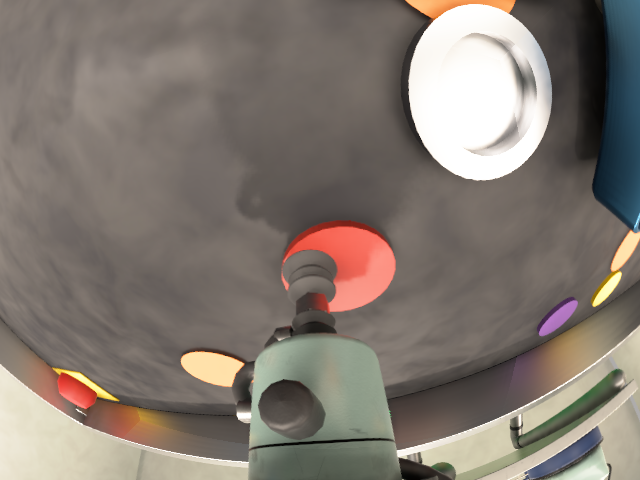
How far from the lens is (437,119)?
0.077 m

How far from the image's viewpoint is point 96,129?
75 mm

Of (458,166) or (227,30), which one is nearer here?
(227,30)

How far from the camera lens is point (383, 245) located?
0.111 meters

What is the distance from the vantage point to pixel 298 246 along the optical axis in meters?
0.109

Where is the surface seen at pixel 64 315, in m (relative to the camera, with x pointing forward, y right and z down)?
(0.146, -0.219, 0.065)

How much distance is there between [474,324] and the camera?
16.5cm

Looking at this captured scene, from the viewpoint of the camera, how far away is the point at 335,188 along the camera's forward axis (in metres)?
0.100

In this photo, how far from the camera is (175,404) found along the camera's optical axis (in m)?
0.245

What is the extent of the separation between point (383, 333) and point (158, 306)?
0.141 m

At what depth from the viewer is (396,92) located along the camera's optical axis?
0.079 m

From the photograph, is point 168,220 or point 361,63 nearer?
point 361,63

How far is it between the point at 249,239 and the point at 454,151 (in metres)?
0.089

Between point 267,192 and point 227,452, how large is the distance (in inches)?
11.44

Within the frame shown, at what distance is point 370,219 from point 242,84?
7.2cm

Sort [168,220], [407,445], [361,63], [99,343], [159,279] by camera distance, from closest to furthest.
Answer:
[361,63], [168,220], [159,279], [99,343], [407,445]

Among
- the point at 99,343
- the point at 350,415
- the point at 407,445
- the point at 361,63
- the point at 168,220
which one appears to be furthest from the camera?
the point at 407,445

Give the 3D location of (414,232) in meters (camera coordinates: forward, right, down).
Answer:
(0.114, 0.042, -0.003)

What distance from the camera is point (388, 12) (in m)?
0.062

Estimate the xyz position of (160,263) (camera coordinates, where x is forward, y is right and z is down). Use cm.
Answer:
(11.7, -8.0, 1.2)

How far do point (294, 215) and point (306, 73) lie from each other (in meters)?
0.054

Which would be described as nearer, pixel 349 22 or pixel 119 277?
pixel 349 22

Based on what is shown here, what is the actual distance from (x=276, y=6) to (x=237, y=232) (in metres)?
0.088
